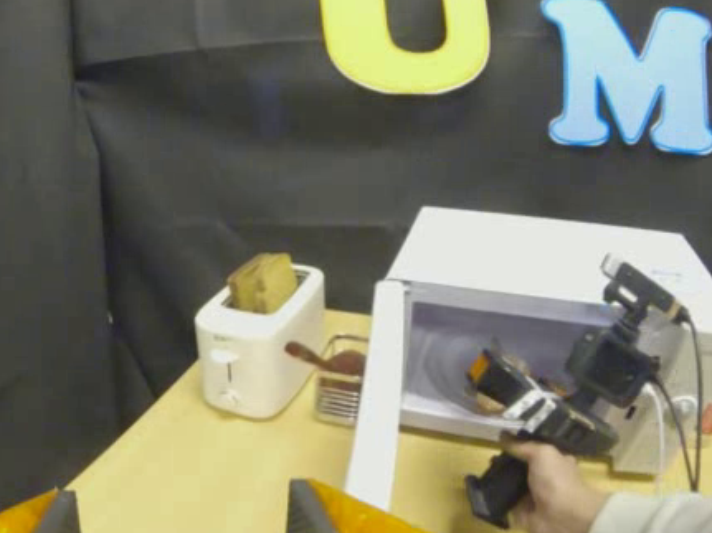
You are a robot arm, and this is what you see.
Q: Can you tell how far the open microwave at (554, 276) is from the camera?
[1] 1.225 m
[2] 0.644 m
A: 2
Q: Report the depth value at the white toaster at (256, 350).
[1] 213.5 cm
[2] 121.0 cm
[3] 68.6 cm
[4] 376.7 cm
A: 3
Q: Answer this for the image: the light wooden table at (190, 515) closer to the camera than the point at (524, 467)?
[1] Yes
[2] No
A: 2
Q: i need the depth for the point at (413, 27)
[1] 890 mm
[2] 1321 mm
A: 1
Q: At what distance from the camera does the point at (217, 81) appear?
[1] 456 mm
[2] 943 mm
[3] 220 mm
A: 2
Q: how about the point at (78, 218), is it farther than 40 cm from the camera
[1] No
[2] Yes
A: 2
